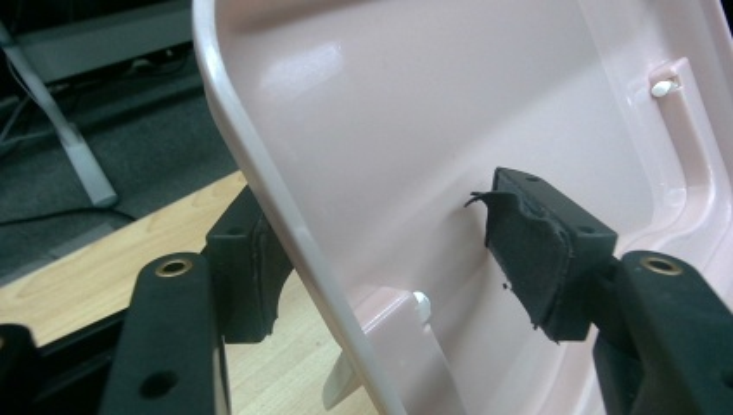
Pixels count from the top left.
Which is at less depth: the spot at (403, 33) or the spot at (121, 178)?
The spot at (403, 33)

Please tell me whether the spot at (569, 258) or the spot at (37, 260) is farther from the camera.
The spot at (37, 260)

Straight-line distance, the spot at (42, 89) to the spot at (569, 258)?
Roughly 161.3 cm

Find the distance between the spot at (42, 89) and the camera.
Roughly 120.2 cm

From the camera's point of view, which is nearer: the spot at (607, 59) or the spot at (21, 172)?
The spot at (607, 59)

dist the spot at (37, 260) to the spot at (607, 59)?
Roughly 141.0 cm

